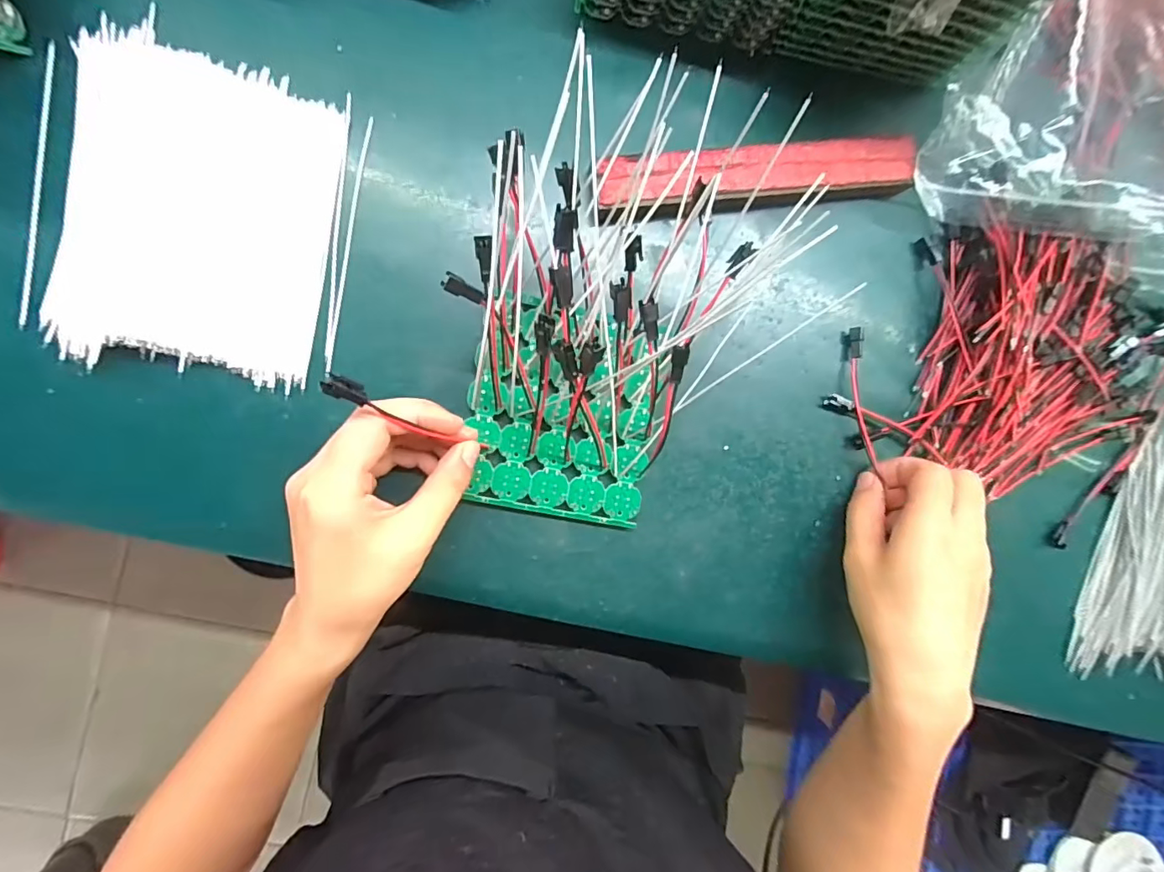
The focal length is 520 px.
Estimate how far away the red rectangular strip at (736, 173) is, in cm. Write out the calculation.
Edge pixels: (599, 189), (914, 163)
True size ~ 18.6 cm
Apparent size = sqrt((914 - 599)**2 + (189 - 163)**2) = 316 px
Depth = focal length * true size / apparent size = 520 * 18.6 / 316 = 30.6 cm
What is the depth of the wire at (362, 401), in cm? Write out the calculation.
Edge pixels: (323, 380), (460, 442)
True size ~ 7.1 cm
Apparent size = sqrt((460 - 323)**2 + (442 - 380)**2) = 150 px
Depth = focal length * true size / apparent size = 520 * 7.1 / 150 = 24.6 cm
